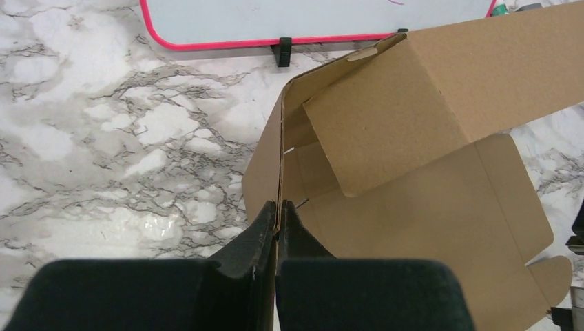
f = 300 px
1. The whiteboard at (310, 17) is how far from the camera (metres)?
0.317 metres
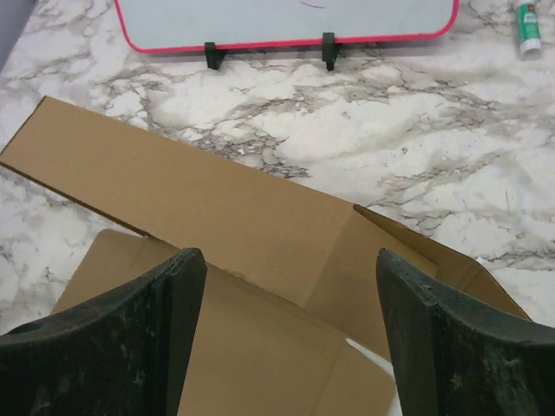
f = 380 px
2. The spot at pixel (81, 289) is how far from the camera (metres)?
0.442 metres
